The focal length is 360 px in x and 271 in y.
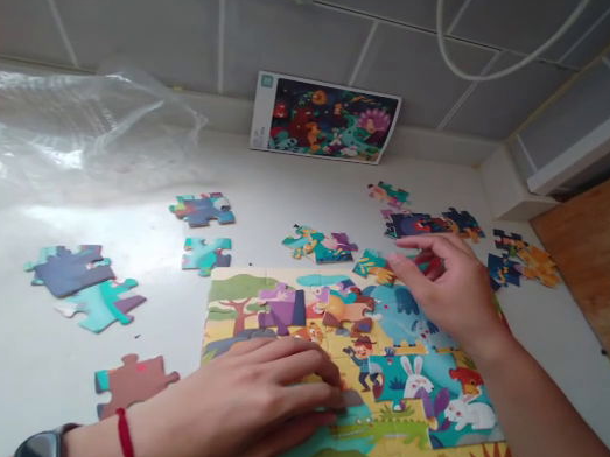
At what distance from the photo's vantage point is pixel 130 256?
364 millimetres

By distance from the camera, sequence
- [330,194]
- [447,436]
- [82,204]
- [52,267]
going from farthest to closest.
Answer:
[330,194]
[82,204]
[52,267]
[447,436]

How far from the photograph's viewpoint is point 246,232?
0.41m

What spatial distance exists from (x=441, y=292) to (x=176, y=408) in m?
0.22

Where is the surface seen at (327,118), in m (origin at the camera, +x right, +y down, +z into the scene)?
(0.031, -0.185, 0.459)

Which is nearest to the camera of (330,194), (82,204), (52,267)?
(52,267)

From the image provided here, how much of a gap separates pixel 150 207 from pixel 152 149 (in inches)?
4.19

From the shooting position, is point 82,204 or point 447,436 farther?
point 82,204

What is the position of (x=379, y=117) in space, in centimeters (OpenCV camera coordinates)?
(9.9, -19.3, 46.4)

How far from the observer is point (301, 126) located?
0.47 metres

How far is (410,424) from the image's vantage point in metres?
0.30

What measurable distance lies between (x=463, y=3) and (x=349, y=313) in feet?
1.38

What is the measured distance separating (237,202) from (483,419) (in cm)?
37.4

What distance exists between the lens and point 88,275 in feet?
1.12

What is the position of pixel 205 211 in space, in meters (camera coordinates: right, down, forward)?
(-0.104, -0.025, 0.408)

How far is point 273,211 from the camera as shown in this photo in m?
0.43

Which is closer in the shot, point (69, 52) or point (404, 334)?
point (404, 334)

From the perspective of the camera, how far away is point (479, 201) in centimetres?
51.9

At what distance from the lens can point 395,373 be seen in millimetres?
322

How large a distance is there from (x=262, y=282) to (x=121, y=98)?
269 millimetres

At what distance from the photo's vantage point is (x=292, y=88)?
0.44 m

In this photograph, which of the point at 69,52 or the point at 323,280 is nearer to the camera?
the point at 323,280

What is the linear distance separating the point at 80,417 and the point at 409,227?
0.37 meters
